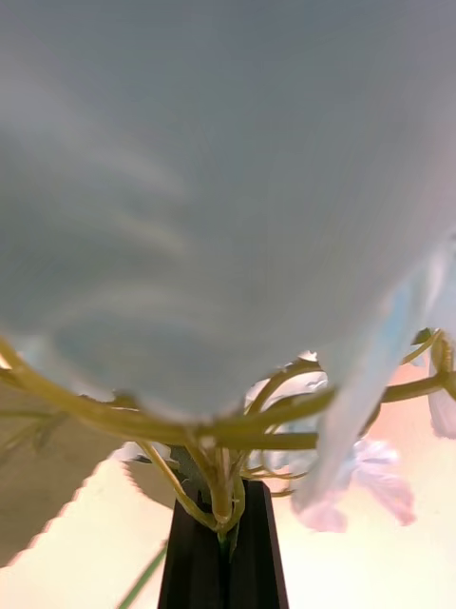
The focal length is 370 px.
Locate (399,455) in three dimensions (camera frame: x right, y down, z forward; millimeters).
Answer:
(151, 132, 323)

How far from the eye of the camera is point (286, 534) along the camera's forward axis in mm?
306

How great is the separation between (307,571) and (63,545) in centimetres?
19.8

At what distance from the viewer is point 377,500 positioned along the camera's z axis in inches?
12.59

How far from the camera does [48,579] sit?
278 mm

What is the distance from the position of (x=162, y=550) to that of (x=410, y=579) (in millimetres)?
221

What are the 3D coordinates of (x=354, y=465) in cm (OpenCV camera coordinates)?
(11.0, 13.7, 31.6)

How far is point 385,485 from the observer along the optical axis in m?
0.32

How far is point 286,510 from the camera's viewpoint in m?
0.30

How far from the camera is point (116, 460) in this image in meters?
0.27

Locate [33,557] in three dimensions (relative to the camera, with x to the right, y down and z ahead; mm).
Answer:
(-144, 189, 276)

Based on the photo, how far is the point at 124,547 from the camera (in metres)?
0.29

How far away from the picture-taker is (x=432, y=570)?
1.077 feet

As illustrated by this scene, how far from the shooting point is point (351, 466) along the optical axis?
1.034ft

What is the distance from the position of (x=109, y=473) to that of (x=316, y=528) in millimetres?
179

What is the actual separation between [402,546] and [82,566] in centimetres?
26.8

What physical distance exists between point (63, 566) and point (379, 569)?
0.859ft
